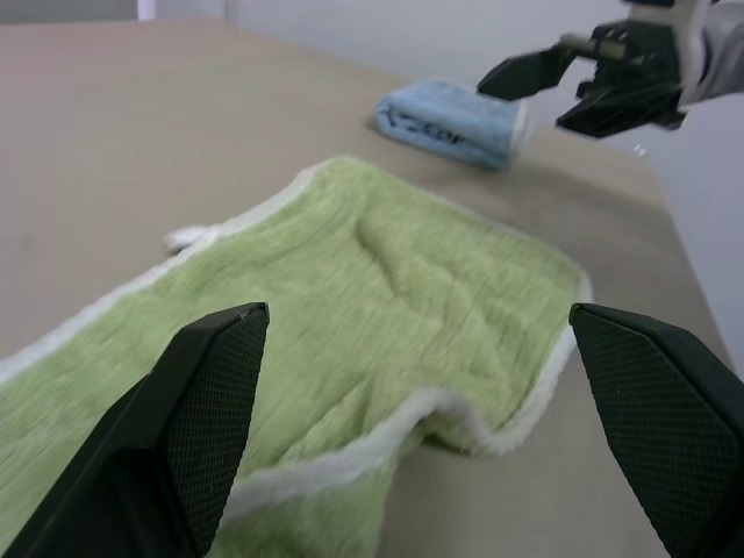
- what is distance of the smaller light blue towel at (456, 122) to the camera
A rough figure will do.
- 421 mm.
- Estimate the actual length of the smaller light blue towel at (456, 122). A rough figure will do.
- 139 mm.
